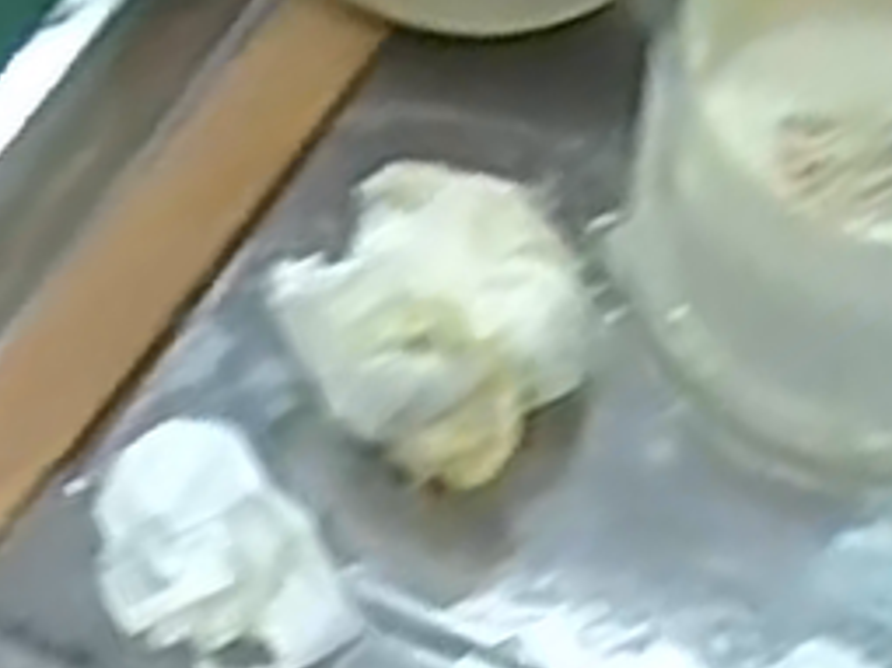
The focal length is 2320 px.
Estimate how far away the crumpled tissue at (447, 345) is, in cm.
41.7
